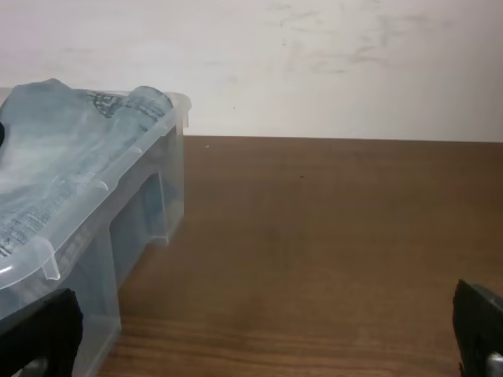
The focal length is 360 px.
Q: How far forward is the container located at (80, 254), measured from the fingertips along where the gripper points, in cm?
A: 10.1
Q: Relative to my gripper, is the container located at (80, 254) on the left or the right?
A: left
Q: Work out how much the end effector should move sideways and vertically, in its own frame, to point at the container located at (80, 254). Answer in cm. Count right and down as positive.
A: -10.2, 6.0
